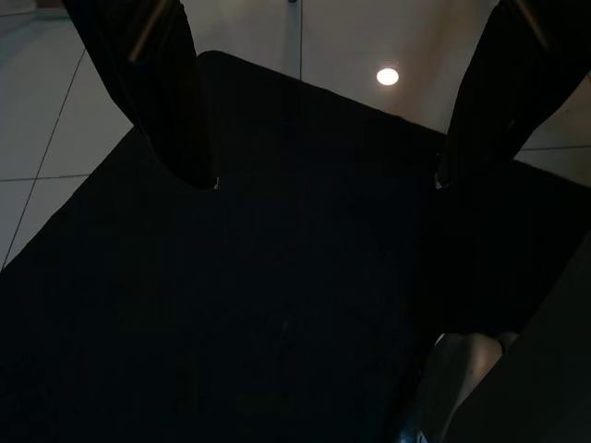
The camera sees the spot at (539, 121) at a depth of 0.08 metres.
The spot at (462, 113) lies at roughly 0.10 metres from the camera.
The spot at (473, 88) has a depth from the camera of 0.09 metres.
The picture puts the spot at (27, 37) at a depth of 0.84 metres.
The spot at (147, 28) has a depth from the camera of 0.07 metres.
